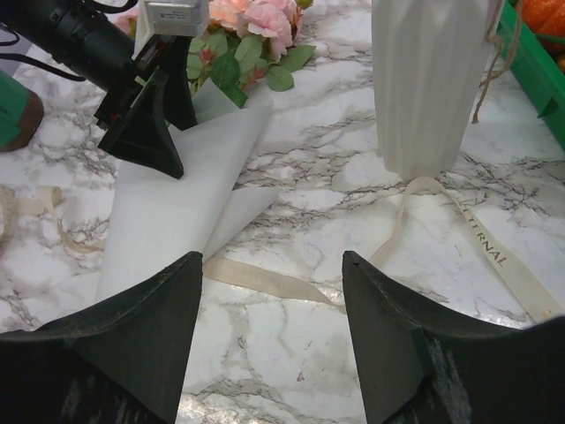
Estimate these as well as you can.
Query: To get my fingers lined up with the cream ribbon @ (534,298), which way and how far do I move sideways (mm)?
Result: I need to move sideways to line up with the cream ribbon @ (534,298), and the move is 223 mm right.
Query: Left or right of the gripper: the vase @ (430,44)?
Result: Relative to the end effector, the vase @ (430,44) falls on the right.
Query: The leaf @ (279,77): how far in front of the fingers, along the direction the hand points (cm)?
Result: Ignoring sideways offset, the leaf @ (279,77) is ahead of the fingertips along the gripper's pointing direction by 36.3 cm.
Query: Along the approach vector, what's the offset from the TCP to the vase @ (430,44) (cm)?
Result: The forward offset of the vase @ (430,44) from the gripper's fingertips along the tool axis is 12.9 cm.
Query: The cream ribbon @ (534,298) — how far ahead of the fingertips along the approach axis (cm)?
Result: Depth-wise, along the approach, the cream ribbon @ (534,298) lies in front of the fingers by 5.3 cm.
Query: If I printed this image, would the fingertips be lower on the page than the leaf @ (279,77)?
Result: Yes.
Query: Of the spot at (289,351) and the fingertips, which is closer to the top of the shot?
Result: The fingertips are closer to the top edge than the spot at (289,351).
